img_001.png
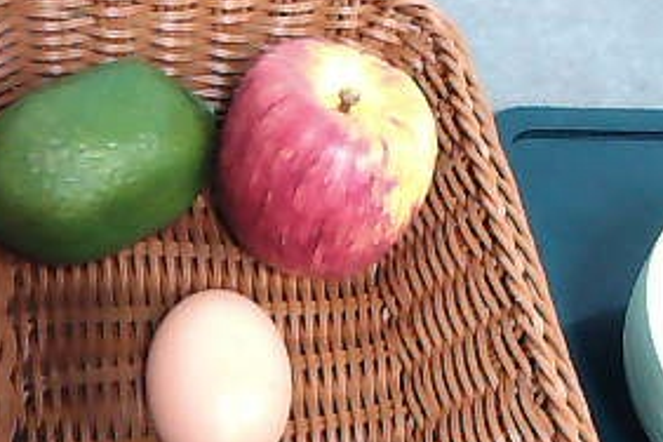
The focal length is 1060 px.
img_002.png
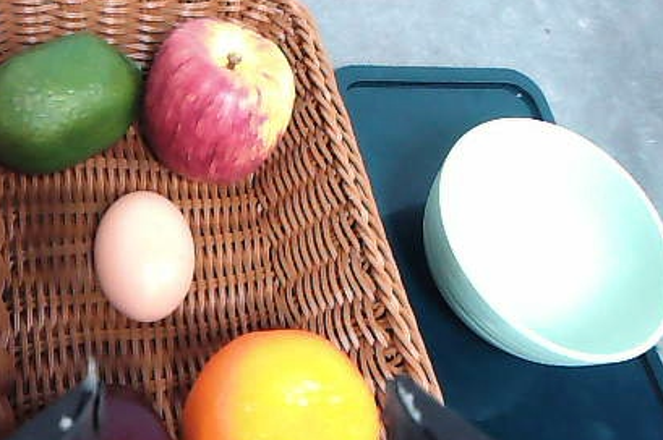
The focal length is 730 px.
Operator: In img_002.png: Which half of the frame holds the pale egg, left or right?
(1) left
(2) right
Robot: 1
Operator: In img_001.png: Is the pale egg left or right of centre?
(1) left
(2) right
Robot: 1
